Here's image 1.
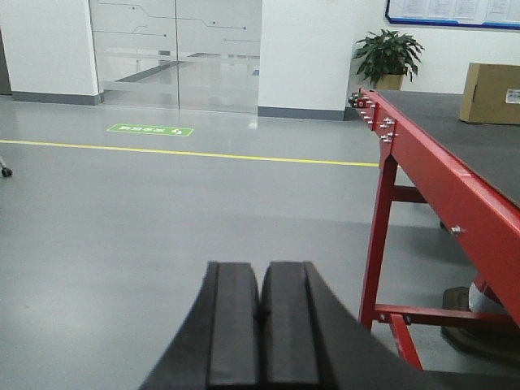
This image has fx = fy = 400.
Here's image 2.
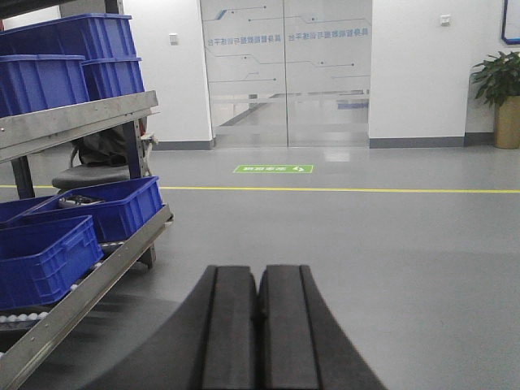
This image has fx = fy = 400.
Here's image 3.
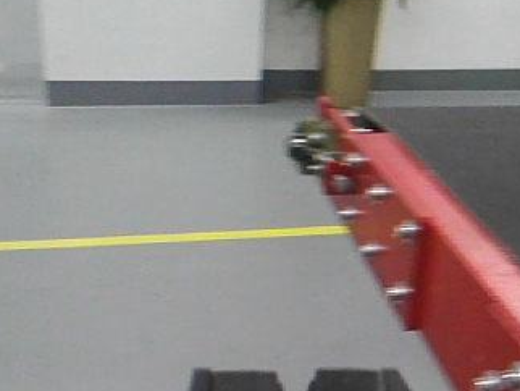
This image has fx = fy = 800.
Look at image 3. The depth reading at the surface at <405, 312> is 0.66 m.
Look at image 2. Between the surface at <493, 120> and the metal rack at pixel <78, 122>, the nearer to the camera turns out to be the metal rack at pixel <78, 122>.
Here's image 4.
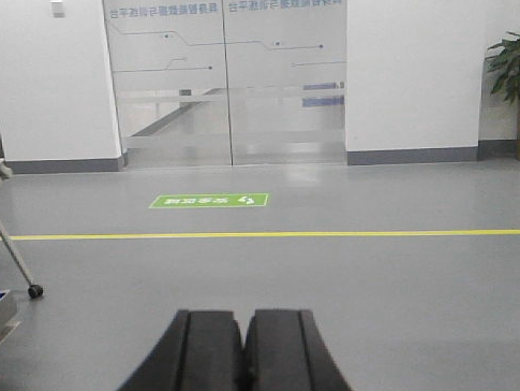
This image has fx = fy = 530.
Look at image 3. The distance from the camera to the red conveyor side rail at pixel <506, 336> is 0.48 m.
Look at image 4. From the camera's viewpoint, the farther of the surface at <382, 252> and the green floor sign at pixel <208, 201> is the green floor sign at pixel <208, 201>.
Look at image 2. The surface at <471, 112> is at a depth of 4.12 m.
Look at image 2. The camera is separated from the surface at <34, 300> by 1.13 m.
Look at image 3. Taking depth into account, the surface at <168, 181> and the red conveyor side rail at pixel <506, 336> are 2.30 m apart.
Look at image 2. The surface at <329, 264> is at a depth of 1.98 m.
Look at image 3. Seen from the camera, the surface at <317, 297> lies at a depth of 2.01 m.
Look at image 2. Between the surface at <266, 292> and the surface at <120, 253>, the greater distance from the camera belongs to the surface at <120, 253>.
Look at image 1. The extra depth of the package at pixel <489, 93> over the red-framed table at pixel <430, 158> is 0.26 m.
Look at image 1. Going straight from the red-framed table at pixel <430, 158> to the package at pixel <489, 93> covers 0.42 m.
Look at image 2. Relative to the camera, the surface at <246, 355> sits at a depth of 0.08 m.
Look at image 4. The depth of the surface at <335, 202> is 3.16 m.
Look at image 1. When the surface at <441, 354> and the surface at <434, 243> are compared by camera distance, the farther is the surface at <434, 243>.
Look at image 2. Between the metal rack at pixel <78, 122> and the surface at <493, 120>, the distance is 4.16 m.
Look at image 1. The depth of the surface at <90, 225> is 2.01 m.
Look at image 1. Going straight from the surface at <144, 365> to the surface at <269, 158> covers 2.01 m.
